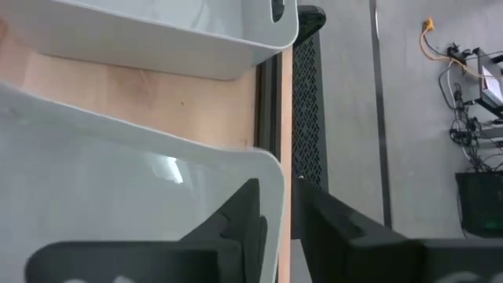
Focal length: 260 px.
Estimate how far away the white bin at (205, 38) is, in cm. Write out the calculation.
True size ~ 18.2 cm
Opposite edges: (25, 39), (294, 39)
Size in the image = 294 - 25 = 269 px
Distance = focal length * true size / size in the image = 260 * 18.2 / 269 = 17.6 cm
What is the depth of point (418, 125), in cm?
197.4
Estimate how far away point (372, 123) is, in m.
1.718
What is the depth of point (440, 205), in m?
1.926
